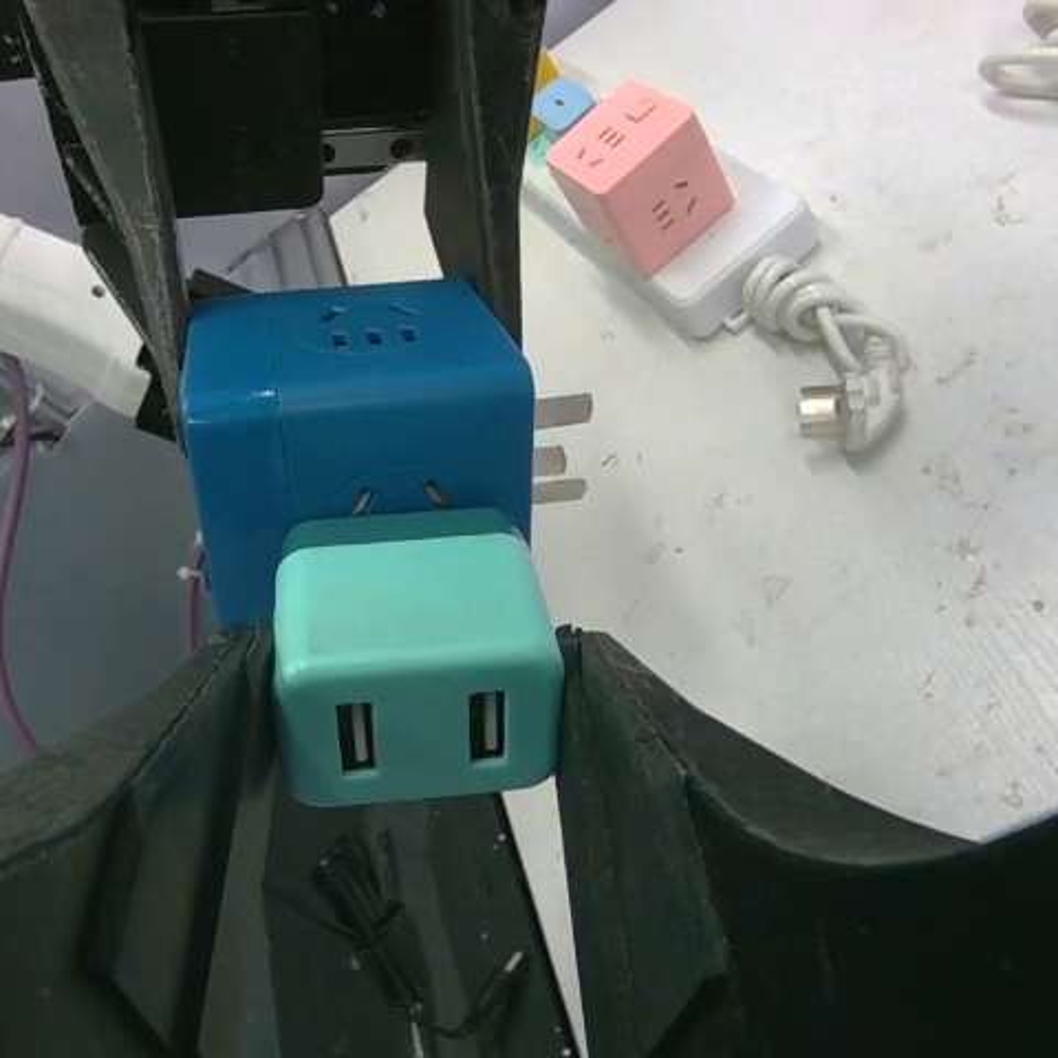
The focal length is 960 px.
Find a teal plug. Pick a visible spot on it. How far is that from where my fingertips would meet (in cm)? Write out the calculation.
Where the fingertips would meet: at (414, 645), depth ≈ 14.9 cm
Teal plug: at (417, 662), depth ≈ 12.7 cm
Forward = object depth - fingertip depth = 12.7 - 14.9 = -2.2 cm
Right of the fingertips ≈ 0.1 cm
Down from the fingertips ≈ 0.0 cm
Straight-line distance = √(forward² + right² + down²) = √((-2.2)² + 0.1² + 0.0²) = 2.2 cm
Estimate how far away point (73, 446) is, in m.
0.797
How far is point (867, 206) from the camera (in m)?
0.471
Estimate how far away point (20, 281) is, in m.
0.448
